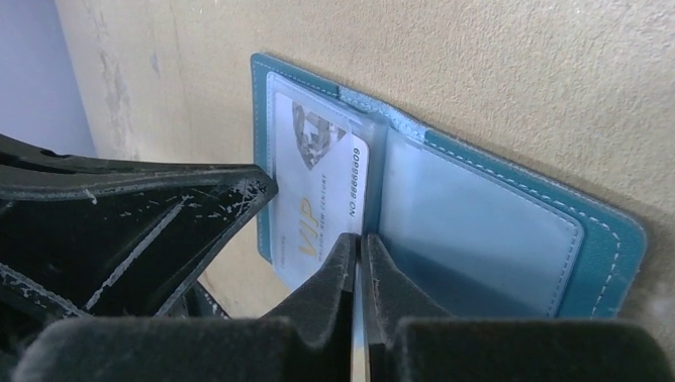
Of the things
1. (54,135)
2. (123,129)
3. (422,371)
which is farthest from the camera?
(54,135)

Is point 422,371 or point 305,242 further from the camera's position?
point 305,242

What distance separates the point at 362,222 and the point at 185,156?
20.3 centimetres

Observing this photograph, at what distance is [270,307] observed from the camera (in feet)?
0.87

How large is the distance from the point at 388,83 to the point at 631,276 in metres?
0.08

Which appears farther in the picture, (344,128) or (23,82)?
(23,82)

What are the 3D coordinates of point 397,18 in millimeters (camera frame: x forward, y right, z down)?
(124, 17, -49)

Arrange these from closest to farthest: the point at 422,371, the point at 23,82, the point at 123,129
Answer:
1. the point at 422,371
2. the point at 123,129
3. the point at 23,82

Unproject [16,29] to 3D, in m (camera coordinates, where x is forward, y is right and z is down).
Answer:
(0.561, -0.394, -0.198)

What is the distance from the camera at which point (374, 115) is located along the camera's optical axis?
137 millimetres

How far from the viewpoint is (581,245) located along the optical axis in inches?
3.63

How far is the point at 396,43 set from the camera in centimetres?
12.7

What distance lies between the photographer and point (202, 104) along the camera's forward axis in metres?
0.26

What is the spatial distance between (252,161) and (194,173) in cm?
6.0

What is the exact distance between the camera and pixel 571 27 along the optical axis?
3.43 inches

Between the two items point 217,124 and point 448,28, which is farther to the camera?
point 217,124

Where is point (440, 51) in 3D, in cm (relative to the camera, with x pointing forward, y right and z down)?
(11.5, 2.7, -3.7)

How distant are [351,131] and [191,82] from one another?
15.8 centimetres

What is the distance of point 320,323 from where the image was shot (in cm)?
7.5

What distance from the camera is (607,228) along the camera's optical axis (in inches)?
3.45

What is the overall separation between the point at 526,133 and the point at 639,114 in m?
0.02

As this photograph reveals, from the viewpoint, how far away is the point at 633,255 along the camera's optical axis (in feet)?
0.28

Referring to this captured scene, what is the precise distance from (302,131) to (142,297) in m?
0.09
